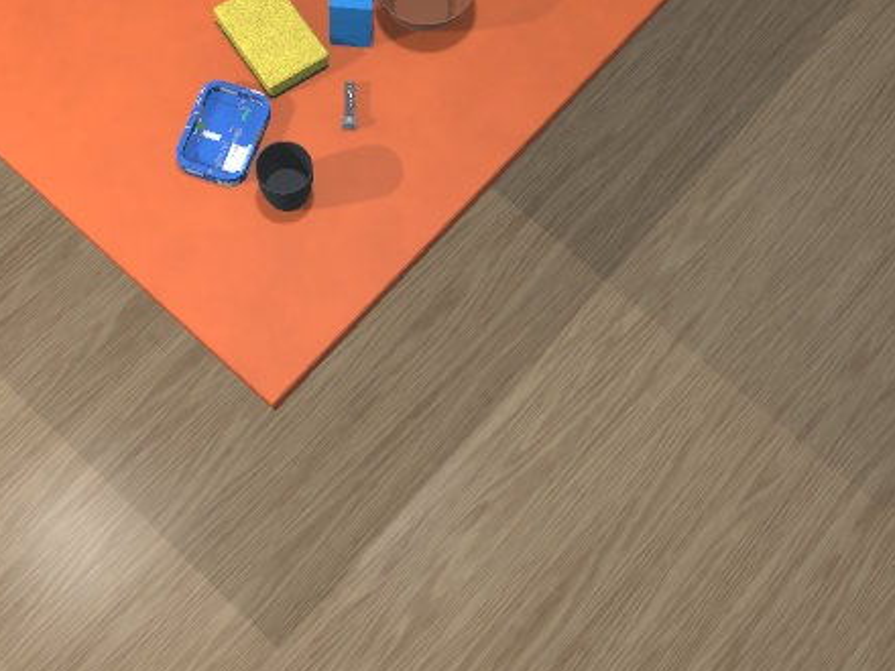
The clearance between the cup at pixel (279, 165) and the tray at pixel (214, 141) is 0.7 inches.
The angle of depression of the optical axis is 73°.
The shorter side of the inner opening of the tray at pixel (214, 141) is 2.3 inches.
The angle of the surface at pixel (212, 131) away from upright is 90°.
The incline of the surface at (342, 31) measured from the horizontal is 90°.
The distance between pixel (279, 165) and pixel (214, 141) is 2.8 inches.
